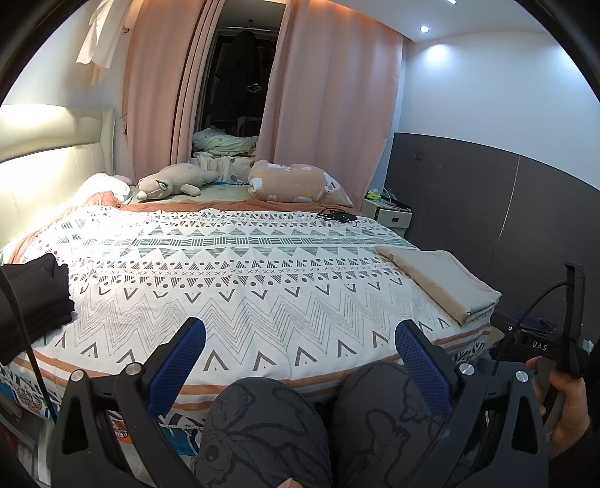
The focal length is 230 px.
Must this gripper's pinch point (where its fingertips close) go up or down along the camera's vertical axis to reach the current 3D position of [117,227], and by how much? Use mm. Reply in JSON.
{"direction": "up", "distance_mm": 140}

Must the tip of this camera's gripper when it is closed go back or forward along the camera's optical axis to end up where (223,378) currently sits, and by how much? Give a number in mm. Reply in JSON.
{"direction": "forward", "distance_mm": 159}

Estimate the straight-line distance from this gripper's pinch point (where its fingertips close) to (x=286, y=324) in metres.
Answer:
0.308

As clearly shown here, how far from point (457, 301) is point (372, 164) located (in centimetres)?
167.5

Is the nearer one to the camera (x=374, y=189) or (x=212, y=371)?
(x=212, y=371)

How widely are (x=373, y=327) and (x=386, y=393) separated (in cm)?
18.4

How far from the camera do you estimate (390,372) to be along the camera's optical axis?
30.4cm

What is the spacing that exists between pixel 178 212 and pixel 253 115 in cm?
156.6

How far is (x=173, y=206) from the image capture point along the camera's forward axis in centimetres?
102.3

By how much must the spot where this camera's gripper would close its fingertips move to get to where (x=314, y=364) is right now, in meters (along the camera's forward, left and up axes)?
(0.216, -0.027, -0.144)

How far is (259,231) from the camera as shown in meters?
0.857

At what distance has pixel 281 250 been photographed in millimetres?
737

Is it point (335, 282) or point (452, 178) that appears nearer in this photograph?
point (335, 282)

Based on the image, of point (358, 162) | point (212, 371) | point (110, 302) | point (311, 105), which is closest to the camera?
point (212, 371)

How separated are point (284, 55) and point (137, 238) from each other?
1.724 meters

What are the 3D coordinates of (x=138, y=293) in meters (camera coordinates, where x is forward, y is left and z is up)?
(0.422, 0.355, -0.087)

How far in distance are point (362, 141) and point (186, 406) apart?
213.7 cm

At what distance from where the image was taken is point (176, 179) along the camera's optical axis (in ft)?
3.996

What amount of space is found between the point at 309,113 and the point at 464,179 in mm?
1316

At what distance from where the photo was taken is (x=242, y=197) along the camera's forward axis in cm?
133.4

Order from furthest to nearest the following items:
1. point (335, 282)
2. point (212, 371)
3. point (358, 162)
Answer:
point (358, 162) > point (335, 282) > point (212, 371)

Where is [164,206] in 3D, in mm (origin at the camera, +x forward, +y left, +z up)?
(1015, 675, 241)

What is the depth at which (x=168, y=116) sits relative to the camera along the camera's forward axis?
1295 millimetres

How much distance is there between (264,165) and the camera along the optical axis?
137.4cm

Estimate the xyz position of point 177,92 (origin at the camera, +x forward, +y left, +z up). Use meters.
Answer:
(1.223, 0.887, 1.190)

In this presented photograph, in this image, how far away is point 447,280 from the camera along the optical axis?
590 millimetres

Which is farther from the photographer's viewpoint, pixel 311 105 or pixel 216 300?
pixel 311 105
